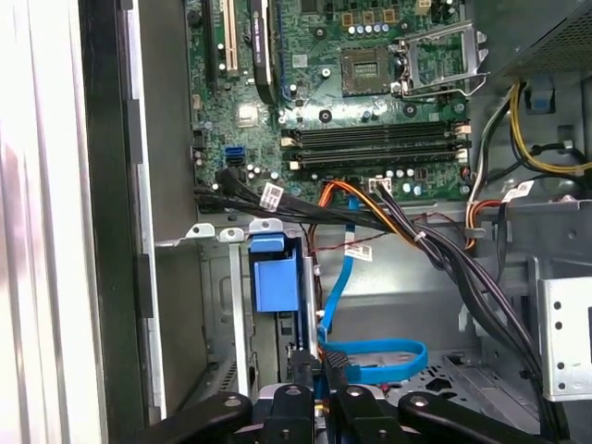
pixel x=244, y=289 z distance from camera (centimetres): 19.8
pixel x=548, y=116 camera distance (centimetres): 33.1
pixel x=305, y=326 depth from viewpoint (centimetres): 20.0
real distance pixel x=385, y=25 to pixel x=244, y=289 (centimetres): 26.5
